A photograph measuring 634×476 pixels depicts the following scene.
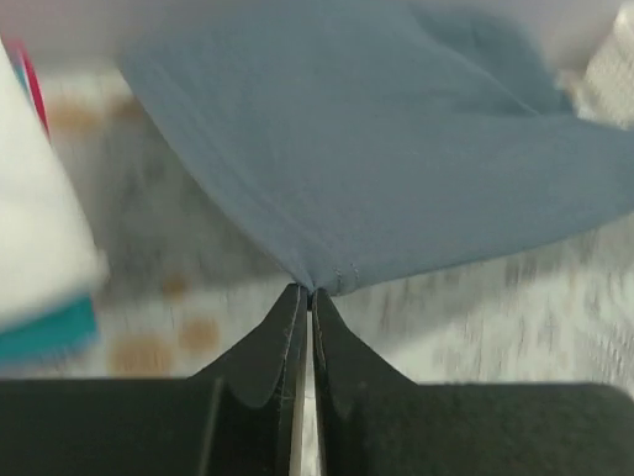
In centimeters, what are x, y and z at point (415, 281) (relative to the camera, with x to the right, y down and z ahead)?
(8.5, 3.8, 42.2)

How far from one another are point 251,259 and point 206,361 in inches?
3.43

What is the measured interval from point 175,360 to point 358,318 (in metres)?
0.14

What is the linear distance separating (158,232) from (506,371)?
0.31 meters

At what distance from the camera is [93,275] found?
0.829 feet

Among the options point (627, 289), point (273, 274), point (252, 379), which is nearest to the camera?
point (252, 379)

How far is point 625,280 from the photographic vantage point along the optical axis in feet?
1.73

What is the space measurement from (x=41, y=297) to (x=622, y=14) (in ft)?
2.58

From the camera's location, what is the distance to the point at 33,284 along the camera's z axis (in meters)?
0.24

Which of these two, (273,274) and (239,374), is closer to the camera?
(239,374)

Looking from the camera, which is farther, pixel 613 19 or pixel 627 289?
pixel 613 19

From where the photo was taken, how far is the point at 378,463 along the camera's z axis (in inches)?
1.20

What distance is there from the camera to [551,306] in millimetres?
468

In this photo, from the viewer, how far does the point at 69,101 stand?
385 mm

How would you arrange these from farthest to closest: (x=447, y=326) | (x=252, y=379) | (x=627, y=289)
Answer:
1. (x=627, y=289)
2. (x=447, y=326)
3. (x=252, y=379)

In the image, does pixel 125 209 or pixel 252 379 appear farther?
pixel 125 209

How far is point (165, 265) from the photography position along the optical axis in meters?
0.35

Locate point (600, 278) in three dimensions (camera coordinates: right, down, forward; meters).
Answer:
(0.301, 0.043, 0.514)

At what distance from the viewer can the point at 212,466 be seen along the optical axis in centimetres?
3.3

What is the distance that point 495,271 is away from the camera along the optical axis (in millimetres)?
463

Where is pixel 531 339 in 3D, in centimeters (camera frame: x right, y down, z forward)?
(19.3, 9.2, 43.7)

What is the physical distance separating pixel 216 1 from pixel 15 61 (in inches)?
6.99

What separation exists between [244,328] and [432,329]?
0.522 feet
